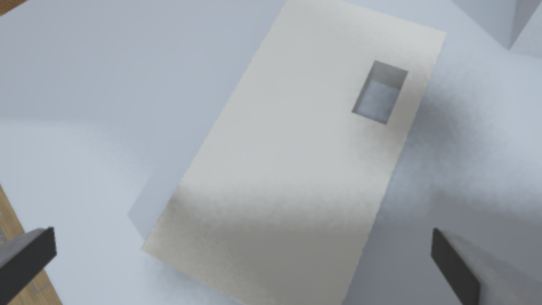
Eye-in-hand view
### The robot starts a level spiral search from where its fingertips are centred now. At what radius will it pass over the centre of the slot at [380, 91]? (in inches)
About 3.4 inches

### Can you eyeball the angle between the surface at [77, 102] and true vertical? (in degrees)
About 90°

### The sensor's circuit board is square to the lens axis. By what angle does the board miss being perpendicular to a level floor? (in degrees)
About 67°

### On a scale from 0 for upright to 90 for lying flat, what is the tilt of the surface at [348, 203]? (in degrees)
About 90°

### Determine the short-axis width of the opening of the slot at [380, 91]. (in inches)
About 0.6 inches

